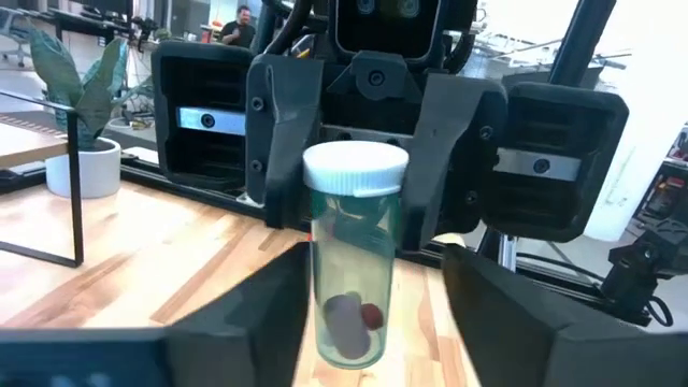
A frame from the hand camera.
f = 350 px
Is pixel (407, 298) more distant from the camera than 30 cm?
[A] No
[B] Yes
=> B
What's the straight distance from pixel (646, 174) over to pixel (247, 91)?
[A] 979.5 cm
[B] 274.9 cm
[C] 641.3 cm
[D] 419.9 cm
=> D
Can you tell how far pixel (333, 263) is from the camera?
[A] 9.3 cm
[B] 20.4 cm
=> A
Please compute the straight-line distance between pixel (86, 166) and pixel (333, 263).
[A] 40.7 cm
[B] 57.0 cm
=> B
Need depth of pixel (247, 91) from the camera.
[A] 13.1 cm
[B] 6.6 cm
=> A
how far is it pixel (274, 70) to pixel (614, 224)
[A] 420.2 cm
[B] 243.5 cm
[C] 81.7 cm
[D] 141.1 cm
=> A
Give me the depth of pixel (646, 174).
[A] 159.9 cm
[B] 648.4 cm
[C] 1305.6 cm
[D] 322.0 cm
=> D
